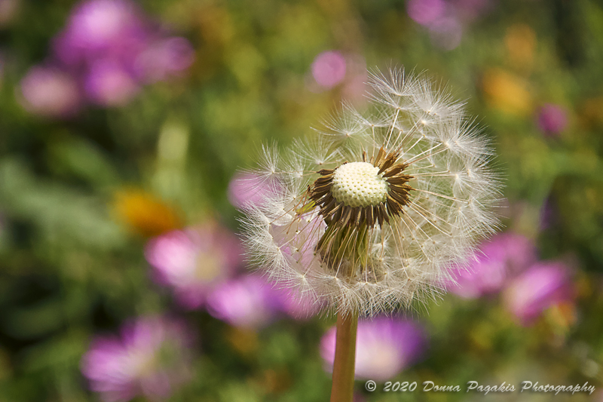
1. which one closer to camera, the orange flower at (145,213) or the magenta flower at (380,347)?
The magenta flower.
2. How far does the magenta flower at (380,347) extend at its longest? No need to be exact.
Roughly 2 cm.
3. Find the distance between the magenta flower at (380,347) and the orange flower at (145,213). No need to be exact.
Roughly 8 cm.
